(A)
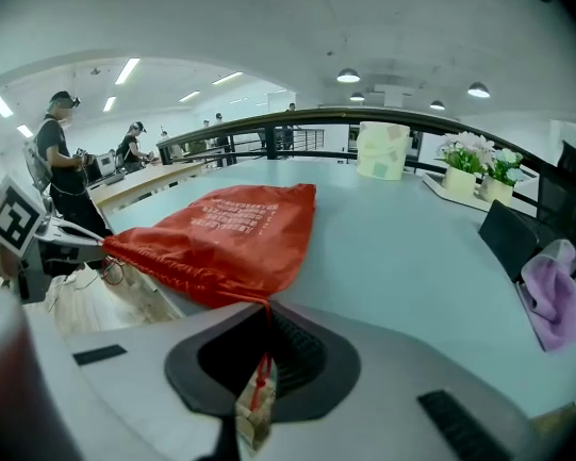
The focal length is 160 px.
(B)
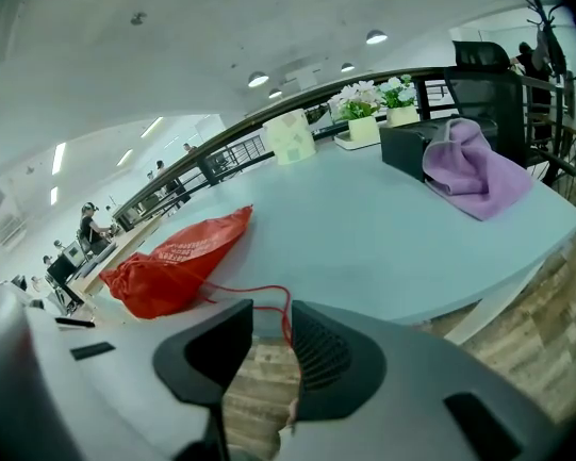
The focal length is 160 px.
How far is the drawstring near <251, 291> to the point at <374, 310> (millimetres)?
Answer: 130
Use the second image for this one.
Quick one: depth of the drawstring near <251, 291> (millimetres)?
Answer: 181
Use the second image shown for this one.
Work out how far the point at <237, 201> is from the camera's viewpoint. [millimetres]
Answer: 467
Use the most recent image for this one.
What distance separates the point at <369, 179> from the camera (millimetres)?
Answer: 295
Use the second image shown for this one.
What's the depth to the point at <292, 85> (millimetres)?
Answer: 4502
